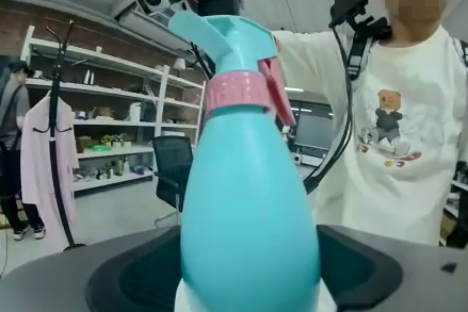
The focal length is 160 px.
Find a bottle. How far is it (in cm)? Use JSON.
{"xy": [252, 273], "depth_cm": 5.0}
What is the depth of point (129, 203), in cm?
174.4
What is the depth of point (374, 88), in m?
0.25
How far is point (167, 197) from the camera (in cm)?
137.6
